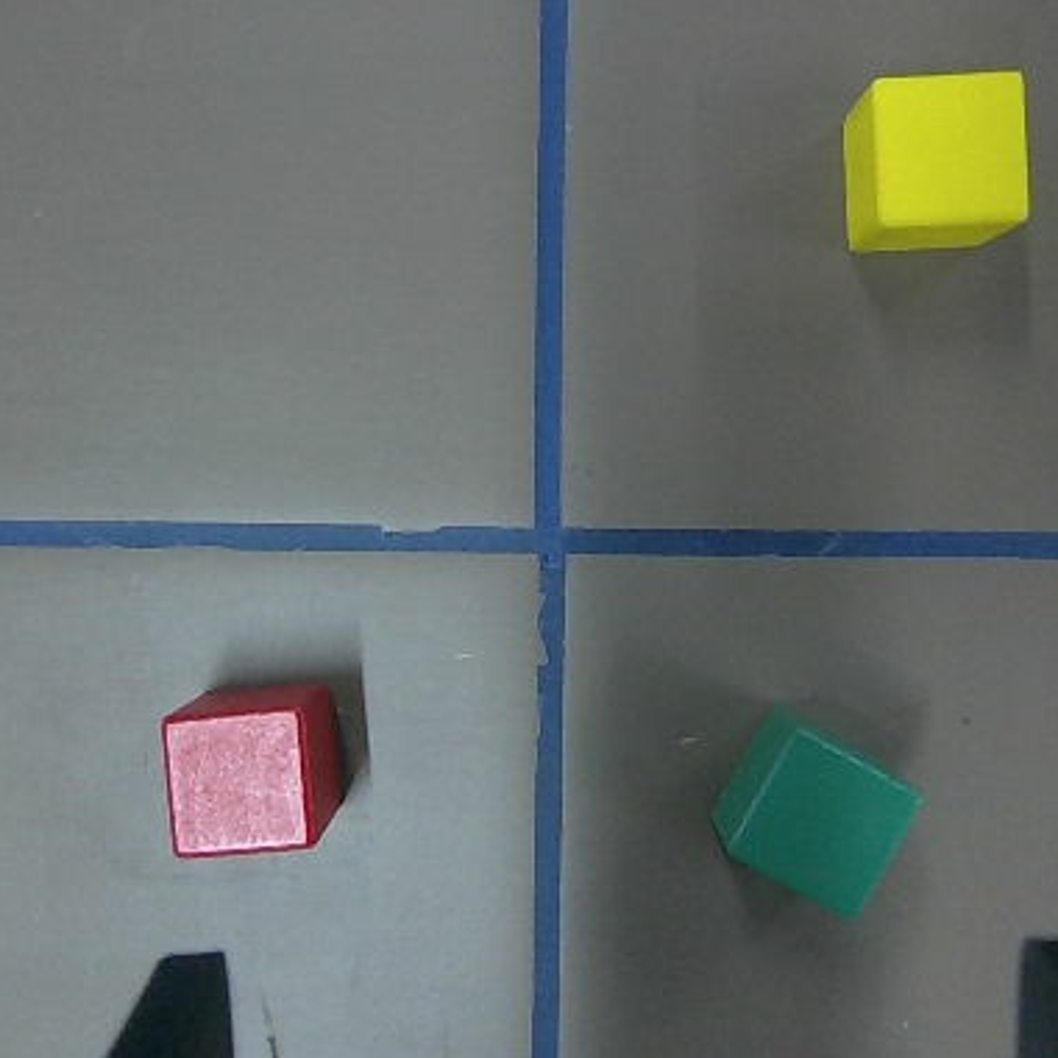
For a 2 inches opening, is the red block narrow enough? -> No.
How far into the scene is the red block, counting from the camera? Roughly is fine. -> 17 inches.
